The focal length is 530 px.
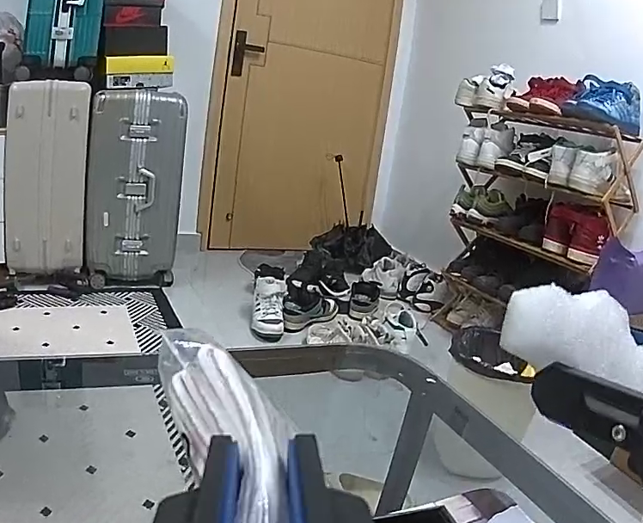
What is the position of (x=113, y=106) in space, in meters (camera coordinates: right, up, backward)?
(-0.708, 0.555, -1.683)

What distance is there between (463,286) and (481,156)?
482mm

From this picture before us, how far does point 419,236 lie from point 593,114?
4.217 ft

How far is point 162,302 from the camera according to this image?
1.820 metres

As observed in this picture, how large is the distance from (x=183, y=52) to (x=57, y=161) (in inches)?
33.21

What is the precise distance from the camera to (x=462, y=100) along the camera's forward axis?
6.213 feet

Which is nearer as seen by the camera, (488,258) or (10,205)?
(10,205)

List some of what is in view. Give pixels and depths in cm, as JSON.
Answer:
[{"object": "foam", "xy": [578, 335], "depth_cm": 16.5}]

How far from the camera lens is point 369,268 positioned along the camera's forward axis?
7.846 feet

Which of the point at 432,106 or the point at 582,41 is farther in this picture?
the point at 432,106

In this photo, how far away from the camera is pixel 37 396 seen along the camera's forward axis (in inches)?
16.79

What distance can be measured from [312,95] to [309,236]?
72.9 centimetres

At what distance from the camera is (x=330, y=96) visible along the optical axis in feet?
8.415

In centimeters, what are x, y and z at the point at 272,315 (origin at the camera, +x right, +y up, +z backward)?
(-15.8, -17.5, -171.3)

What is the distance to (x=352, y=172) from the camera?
2.747 meters

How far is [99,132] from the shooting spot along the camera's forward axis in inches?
66.69

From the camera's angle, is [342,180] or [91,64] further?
[342,180]

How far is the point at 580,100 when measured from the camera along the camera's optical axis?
1.421 m
